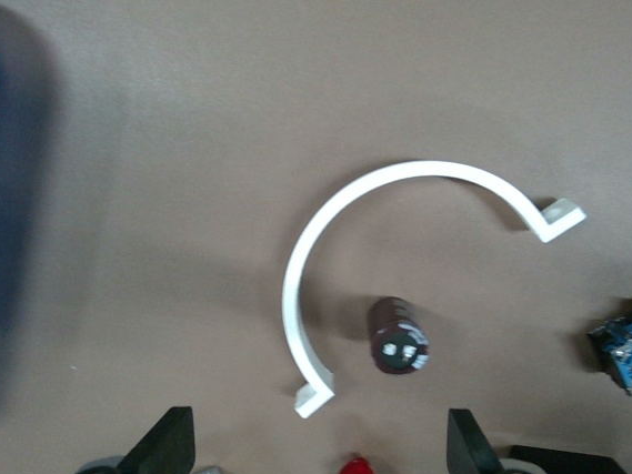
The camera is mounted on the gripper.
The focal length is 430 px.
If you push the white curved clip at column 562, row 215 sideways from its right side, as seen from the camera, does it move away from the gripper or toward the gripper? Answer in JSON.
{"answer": "toward the gripper"}
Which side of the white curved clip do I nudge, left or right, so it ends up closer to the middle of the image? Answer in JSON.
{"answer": "right"}
